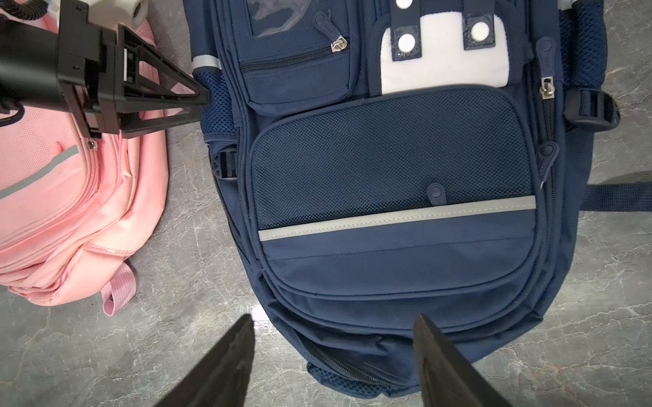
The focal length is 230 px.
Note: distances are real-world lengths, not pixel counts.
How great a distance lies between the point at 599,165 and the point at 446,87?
0.560ft

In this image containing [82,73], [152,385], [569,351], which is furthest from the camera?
[152,385]

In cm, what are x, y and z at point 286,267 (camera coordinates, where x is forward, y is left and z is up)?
(20.8, 3.8, -5.7)

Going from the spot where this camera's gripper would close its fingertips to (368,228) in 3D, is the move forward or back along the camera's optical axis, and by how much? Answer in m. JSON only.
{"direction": "forward", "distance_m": 0.096}

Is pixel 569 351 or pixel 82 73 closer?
pixel 82 73

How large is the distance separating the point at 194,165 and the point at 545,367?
44.0 cm

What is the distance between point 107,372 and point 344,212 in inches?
16.65

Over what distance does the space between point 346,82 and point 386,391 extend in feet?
0.914

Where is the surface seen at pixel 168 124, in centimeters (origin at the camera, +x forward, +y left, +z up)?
(22.2, 15.5, 6.9)

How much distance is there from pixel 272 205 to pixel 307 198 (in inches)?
1.34

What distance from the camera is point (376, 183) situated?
0.628 ft

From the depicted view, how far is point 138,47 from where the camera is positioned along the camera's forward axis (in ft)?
0.664

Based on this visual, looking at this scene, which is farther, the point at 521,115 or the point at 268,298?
the point at 268,298

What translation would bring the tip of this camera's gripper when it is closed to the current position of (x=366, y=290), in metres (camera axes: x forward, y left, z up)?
(0.101, -0.033, -0.022)

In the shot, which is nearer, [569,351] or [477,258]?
[477,258]

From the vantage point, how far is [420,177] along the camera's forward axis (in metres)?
0.186

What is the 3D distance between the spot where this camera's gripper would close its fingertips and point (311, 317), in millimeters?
130

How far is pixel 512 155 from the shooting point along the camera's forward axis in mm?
177

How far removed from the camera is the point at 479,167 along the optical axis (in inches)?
7.07

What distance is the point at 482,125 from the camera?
180 mm

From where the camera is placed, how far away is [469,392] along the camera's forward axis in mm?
61

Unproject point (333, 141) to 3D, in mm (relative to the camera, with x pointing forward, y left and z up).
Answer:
(198, -5, 47)

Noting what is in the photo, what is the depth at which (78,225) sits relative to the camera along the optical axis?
0.840 feet

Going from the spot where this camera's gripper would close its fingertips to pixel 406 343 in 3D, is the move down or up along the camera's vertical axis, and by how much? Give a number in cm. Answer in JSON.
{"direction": "down", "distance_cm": 7.3}

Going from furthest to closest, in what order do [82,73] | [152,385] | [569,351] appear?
[152,385]
[569,351]
[82,73]

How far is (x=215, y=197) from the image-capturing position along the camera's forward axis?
291mm

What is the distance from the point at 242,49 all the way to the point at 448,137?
0.206 m
